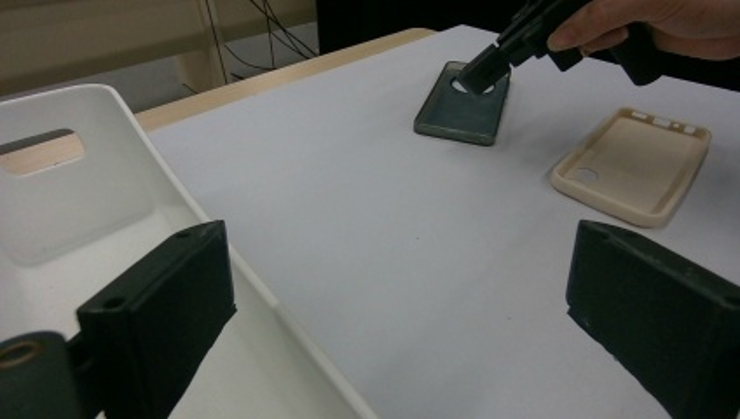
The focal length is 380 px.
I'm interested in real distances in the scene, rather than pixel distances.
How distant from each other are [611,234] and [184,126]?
39.0 centimetres

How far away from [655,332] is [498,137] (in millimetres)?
319

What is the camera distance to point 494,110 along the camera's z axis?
0.388 m

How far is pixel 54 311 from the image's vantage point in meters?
0.217

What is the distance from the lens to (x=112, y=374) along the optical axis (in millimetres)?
59

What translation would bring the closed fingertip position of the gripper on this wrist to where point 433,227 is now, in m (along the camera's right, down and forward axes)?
(0.036, 0.005, 0.156)

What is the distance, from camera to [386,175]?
0.318 m

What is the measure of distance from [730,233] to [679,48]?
13.7cm

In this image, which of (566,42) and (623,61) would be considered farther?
(623,61)

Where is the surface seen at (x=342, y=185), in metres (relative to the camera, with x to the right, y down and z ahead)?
(-0.021, -0.020, 0.306)

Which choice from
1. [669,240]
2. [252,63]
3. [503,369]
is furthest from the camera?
[252,63]

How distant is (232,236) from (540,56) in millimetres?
263

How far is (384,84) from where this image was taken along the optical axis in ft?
1.502

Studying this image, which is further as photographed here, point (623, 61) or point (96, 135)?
point (623, 61)

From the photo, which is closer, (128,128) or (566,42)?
(128,128)

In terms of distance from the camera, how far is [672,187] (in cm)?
30.2

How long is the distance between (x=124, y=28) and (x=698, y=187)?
1.685 m

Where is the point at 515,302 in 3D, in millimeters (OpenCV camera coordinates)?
(86, 55, 222)

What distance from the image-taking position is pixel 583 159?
1.096 ft

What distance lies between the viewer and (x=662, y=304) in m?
0.068

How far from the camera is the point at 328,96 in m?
0.432

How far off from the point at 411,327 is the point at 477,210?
0.377ft

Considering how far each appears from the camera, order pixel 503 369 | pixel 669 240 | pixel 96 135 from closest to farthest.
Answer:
pixel 503 369 < pixel 96 135 < pixel 669 240

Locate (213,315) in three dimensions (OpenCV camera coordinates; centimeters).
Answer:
(-3.5, 2.3, 8.4)

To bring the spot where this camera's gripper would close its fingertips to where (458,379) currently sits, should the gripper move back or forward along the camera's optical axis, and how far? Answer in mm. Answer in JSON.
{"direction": "forward", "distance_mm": 74}

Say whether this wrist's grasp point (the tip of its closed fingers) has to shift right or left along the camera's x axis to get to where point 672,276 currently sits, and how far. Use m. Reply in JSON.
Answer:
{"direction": "right", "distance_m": 0.044}

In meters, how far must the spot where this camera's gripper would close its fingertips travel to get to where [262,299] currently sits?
0.046
